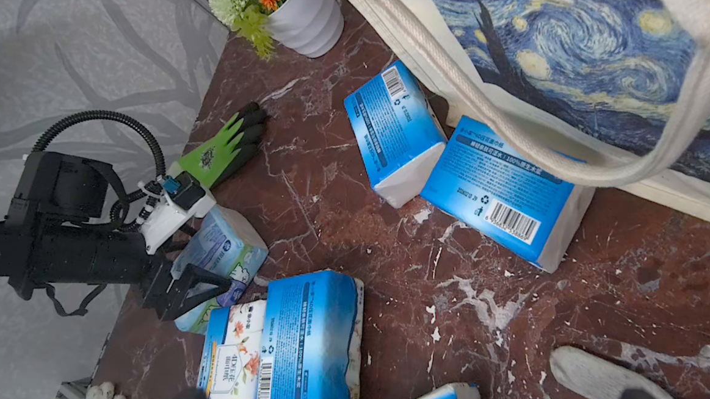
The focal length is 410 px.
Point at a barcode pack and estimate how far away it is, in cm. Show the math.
Pixel: (395, 126)
Endpoints: (361, 153), (433, 116)
Size in pixels = √((433 - 361)² + (153 - 116)²) = 81 px
Real size ≈ 9.0 cm
Distance = focal length · real size / size in pixels = 410 · 9.0 / 81 = 45.6 cm
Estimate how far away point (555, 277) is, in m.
0.388
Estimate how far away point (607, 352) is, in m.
0.347
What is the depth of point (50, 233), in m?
0.417
